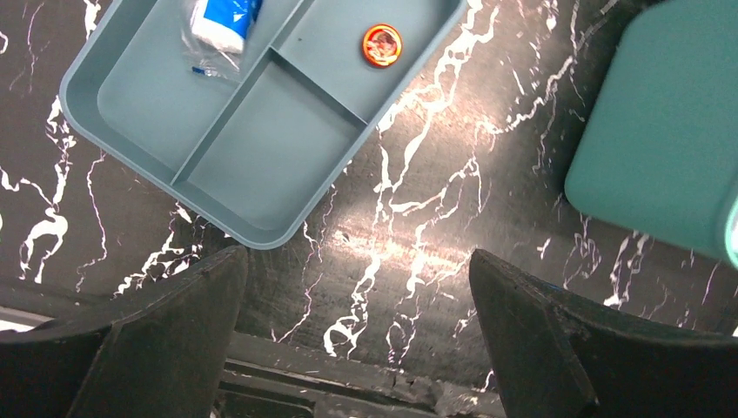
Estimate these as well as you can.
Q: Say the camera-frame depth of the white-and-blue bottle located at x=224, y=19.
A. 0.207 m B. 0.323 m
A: A
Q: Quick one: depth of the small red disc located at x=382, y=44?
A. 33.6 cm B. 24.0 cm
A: B
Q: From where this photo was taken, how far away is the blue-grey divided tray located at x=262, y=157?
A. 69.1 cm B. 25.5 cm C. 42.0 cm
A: B
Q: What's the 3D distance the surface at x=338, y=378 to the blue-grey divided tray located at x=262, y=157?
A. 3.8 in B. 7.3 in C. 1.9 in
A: B
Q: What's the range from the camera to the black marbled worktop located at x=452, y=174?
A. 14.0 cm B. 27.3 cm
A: B
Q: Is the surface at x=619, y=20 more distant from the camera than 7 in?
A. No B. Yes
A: B
